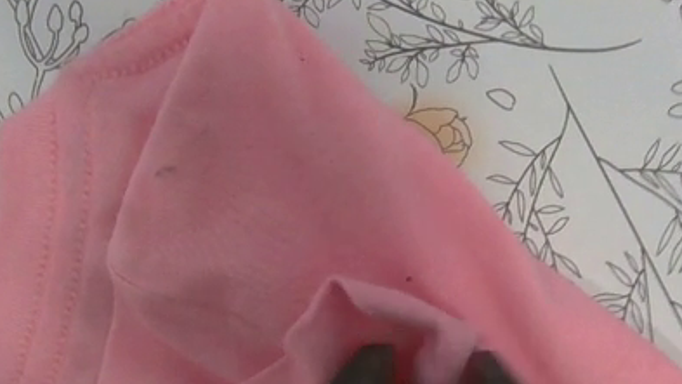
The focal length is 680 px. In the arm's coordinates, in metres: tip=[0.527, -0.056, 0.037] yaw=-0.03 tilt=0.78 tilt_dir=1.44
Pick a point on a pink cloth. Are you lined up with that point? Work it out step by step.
Pink cloth: pixel (217, 219)
Where the gripper would land if lowered vertically: (427, 364)
Gap right in the picture ≈ -0.046 m
Gap up in the picture ≈ 0.032 m
Picture right, in the arm's axes = (cos(yaw), sin(yaw)) = (cos(-0.03), sin(-0.03)) = (1.000, -0.030)
Picture up, in the arm's axes = (-sin(yaw), cos(yaw)) = (0.030, 1.000)
Move = gap right × picture right + gap up × picture up = -0.046 × (1.000, -0.030) + 0.032 × (0.030, 1.000) = (-0.045, 0.033) m
Target = tip + move = (0.527, -0.056) + (-0.045, 0.033) = (0.482, -0.023) m
Length of the move = √((-0.045)² + 0.033²) = 0.056 m
Lined up (within 0.02 m)? 0.056 ≥ 0.02, so no
